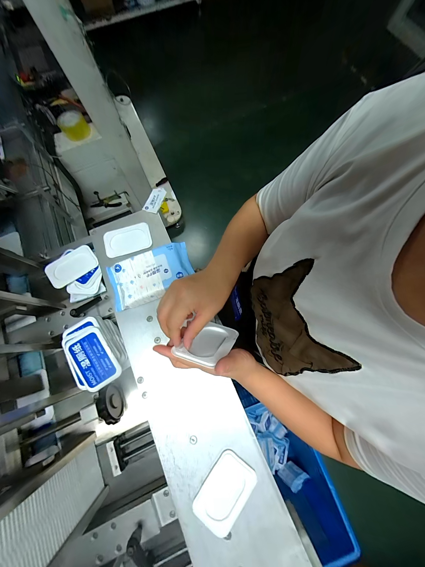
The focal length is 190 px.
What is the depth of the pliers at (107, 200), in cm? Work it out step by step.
Opposite edges: (93, 203), (121, 205)
Physical span parallel to the image plane ≈ 15.0 cm
Span in pixels = sqrt((121 - 93)^2 + (205 - 203)^2) = 28 px
Depth = focal length * physical span / span in pixels = 190 * 15.0 / 28 = 101.8 cm
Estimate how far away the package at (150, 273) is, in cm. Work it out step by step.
Opposite edges: (113, 290), (190, 262)
Physical span parallel to the image plane ≈ 18.8 cm
Span in pixels = sqrt((190 - 113)^2 + (290 - 262)^2) = 82 px
Depth = focal length * physical span / span in pixels = 190 * 18.8 / 82 = 43.6 cm
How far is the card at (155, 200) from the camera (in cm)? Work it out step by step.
Opposite edges: (162, 187), (148, 212)
Physical span parallel to the image plane ≈ 7.6 cm
Span in pixels = sqrt((162 - 148)^2 + (212 - 187)^2) = 29 px
Depth = focal length * physical span / span in pixels = 190 * 7.6 / 29 = 49.8 cm
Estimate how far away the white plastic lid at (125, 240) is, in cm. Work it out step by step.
Opposite edges: (104, 246), (150, 233)
Physical span parallel to the image plane ≈ 11.9 cm
Span in pixels = sqrt((150 - 104)^2 + (246 - 233)^2) = 48 px
Depth = focal length * physical span / span in pixels = 190 * 11.9 / 48 = 47.1 cm
